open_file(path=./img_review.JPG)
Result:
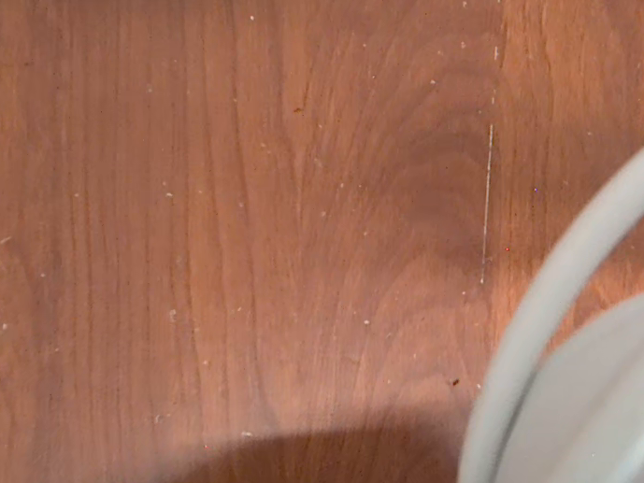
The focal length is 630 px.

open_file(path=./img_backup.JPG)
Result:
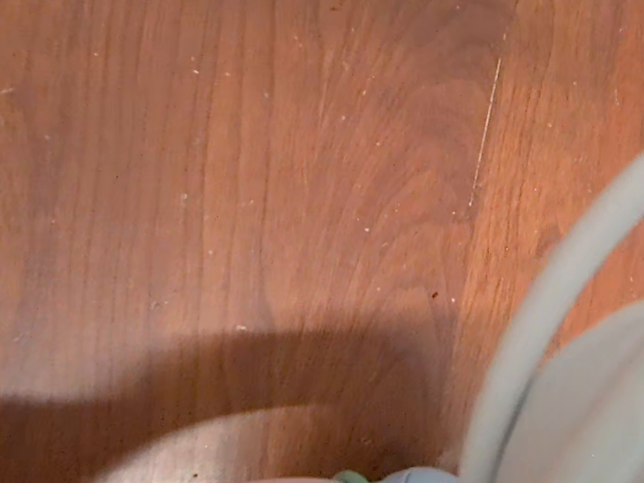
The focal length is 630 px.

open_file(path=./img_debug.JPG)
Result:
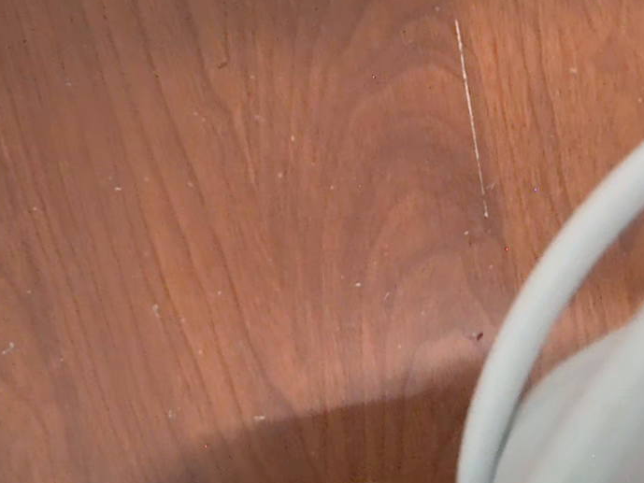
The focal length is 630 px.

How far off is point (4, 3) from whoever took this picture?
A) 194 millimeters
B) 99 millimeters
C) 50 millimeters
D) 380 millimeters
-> A
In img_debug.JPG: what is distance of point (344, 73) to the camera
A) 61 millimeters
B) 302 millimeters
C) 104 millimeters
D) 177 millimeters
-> D
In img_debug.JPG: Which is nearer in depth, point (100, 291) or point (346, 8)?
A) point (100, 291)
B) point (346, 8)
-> B
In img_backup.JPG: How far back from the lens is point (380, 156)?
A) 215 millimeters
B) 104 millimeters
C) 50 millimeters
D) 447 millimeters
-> A
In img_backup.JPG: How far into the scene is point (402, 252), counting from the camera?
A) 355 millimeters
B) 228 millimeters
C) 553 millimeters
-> B
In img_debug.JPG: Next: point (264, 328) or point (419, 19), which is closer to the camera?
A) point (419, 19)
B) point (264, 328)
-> A
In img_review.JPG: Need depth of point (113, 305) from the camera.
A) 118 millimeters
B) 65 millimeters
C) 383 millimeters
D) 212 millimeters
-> D
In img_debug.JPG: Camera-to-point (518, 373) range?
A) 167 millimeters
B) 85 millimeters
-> B
